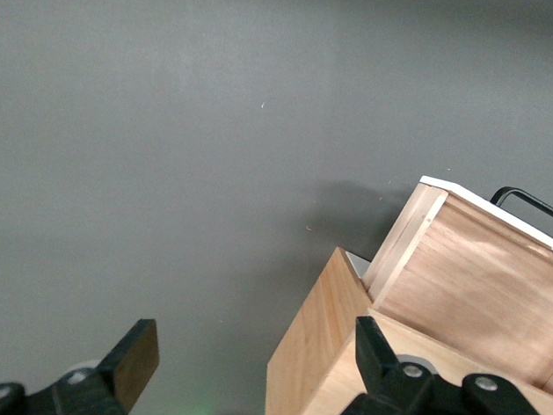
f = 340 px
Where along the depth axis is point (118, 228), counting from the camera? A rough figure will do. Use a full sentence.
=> The z-distance from the camera to point (118, 228) is 563 mm.
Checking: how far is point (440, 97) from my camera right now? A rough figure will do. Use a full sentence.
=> From the lens, point (440, 97) is about 506 mm away.
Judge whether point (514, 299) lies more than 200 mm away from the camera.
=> Yes.
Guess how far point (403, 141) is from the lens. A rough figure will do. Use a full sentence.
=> Looking through the camera, point (403, 141) is about 522 mm away.
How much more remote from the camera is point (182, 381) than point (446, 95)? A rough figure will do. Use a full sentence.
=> Seen from the camera, point (182, 381) lies further off than point (446, 95) by about 129 mm.
